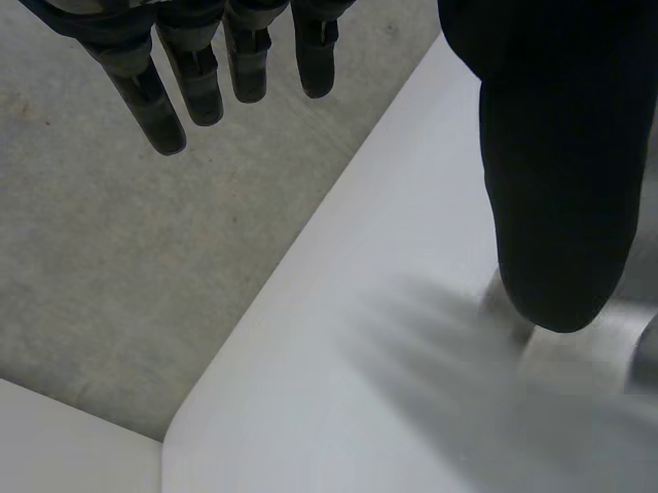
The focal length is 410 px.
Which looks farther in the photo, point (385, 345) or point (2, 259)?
point (2, 259)

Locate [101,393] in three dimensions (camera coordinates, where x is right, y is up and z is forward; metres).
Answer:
(-0.344, -0.217, 0.601)

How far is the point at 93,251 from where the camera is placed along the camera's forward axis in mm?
568

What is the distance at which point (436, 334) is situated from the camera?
1.064ft

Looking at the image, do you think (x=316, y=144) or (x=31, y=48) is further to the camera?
(x=316, y=144)

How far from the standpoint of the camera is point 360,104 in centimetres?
68.5

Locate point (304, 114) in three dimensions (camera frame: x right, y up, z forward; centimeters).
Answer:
(-4.1, 21.9, 65.2)

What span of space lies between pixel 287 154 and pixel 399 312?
0.375 meters

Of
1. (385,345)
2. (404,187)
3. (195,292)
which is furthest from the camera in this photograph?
(195,292)

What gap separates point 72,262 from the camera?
561 mm

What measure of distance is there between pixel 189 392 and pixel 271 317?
0.695ft

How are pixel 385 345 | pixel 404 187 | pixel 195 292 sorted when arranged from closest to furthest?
1. pixel 385 345
2. pixel 404 187
3. pixel 195 292

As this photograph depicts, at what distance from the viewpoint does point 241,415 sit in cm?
48.1

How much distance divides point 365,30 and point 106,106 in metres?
0.421

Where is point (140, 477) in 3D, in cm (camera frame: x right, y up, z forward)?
(-25.2, -30.3, 53.2)

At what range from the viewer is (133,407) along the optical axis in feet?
2.036

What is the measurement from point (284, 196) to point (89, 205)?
28.0 cm

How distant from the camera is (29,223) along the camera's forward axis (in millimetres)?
535

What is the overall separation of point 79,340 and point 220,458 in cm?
28.7

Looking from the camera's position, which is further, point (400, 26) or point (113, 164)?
point (400, 26)

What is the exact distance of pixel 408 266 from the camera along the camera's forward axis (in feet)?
1.313

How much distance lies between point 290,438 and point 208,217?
1.186ft

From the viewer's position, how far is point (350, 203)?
59.2cm
